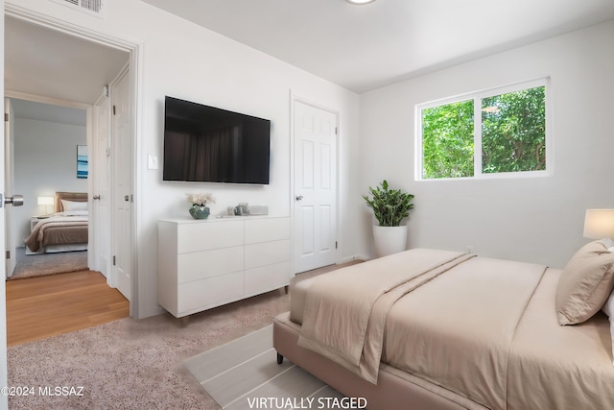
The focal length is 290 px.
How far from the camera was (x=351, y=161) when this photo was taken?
14.5ft

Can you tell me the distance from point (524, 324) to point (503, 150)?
9.20ft

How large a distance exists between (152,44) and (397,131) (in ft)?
9.88

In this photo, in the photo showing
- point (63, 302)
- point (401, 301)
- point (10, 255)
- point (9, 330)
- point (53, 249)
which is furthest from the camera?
point (53, 249)

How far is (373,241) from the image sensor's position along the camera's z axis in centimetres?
441

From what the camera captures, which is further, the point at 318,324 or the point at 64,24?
the point at 64,24

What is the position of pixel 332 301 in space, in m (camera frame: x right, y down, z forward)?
(0.12, 0.46, 1.40)

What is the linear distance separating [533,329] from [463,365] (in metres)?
0.29

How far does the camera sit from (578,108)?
2770mm

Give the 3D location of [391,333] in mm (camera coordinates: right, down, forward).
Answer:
(349, 528, 1211)

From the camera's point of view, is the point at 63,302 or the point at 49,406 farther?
the point at 63,302

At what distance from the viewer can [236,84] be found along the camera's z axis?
2.98 m

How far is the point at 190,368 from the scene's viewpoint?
5.57 ft

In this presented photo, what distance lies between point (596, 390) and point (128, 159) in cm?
325

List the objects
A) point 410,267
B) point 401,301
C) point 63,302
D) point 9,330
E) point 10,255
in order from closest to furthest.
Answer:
point 401,301, point 410,267, point 9,330, point 63,302, point 10,255

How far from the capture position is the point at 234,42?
2943 mm

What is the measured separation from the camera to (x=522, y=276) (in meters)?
1.68

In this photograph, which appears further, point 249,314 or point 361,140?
point 361,140

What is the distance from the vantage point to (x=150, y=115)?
7.98ft

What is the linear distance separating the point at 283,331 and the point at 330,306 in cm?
42

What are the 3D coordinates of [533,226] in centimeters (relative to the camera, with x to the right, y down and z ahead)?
(232, 22, 301)

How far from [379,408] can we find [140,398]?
1138 millimetres

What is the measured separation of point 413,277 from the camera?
1.59 meters
